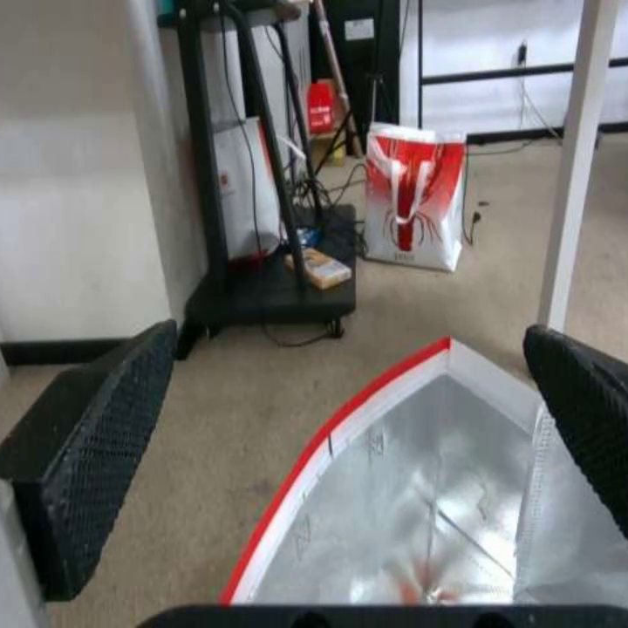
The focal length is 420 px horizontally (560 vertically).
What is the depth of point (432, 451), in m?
0.392
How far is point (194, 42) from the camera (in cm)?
85.7
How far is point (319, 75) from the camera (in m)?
2.572
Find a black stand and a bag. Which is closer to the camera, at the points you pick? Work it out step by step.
Black stand: at (260, 293), depth ≈ 102.6 cm
Bag: at (414, 167), depth ≈ 116.2 cm
Depths: 102.6 < 116.2
Closer: black stand
